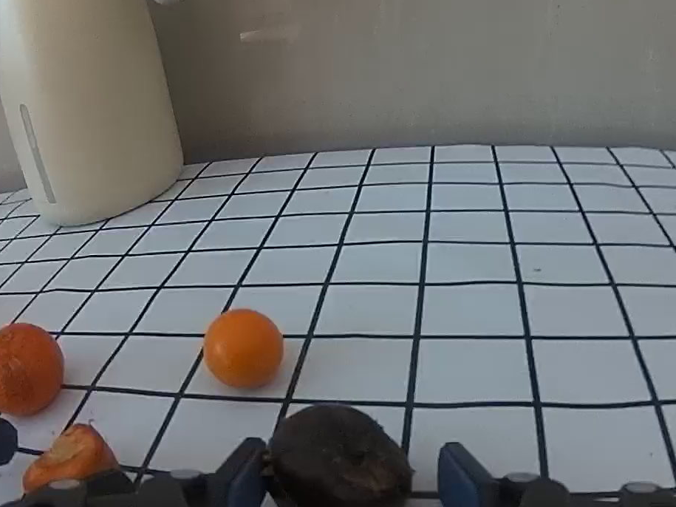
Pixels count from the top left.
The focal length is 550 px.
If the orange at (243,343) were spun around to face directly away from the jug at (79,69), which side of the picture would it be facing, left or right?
right
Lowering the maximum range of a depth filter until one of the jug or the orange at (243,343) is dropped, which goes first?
the jug
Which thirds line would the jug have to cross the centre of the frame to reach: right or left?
right
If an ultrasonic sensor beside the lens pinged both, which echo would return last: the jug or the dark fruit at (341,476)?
the jug
